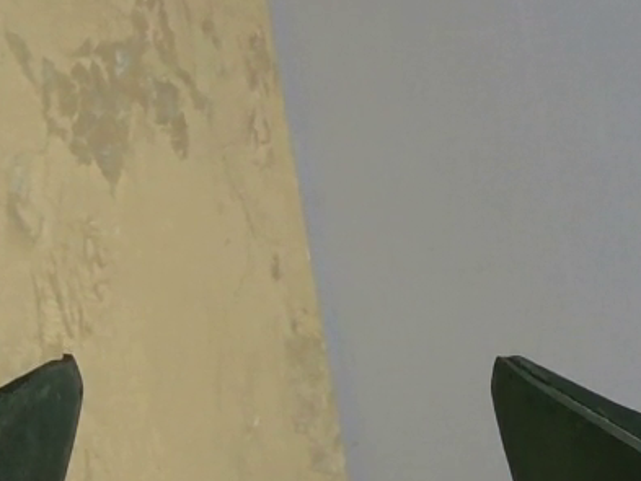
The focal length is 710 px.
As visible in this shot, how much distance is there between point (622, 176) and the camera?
59.2 centimetres

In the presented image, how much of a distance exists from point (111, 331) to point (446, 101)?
366 mm

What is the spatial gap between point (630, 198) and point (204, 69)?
370mm

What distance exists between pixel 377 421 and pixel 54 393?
1.991 ft

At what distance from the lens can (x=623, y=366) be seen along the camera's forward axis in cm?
60.7

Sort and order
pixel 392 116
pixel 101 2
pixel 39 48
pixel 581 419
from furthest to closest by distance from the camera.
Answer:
1. pixel 392 116
2. pixel 101 2
3. pixel 39 48
4. pixel 581 419

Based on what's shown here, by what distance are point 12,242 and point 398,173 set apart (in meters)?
0.380

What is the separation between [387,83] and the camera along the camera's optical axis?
66.6 cm

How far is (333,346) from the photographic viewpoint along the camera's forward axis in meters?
0.714

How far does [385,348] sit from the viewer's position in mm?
692

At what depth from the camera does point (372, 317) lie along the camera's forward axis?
2.279 feet

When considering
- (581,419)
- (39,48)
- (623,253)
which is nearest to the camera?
(581,419)

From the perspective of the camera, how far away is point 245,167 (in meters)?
0.622

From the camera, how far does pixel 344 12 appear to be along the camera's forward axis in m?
0.676

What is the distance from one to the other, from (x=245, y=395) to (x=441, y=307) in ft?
0.671

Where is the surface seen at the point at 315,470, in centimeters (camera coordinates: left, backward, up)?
(0.5, -65.6, -20.7)

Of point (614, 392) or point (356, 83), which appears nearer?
point (614, 392)

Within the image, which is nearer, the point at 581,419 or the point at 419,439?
the point at 581,419

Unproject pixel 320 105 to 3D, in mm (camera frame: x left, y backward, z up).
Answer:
(1, -696, 135)

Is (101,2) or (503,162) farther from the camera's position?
(503,162)

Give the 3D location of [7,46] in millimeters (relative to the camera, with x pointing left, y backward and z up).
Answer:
(183, -399, 113)

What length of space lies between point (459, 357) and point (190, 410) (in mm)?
270

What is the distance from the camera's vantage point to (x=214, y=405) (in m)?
0.535
